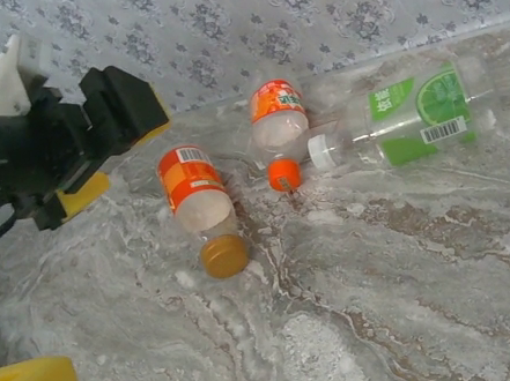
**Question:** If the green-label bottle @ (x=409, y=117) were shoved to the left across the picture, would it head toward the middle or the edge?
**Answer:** the middle

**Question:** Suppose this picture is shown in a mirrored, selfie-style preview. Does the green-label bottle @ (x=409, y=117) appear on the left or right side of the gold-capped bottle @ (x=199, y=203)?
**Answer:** left

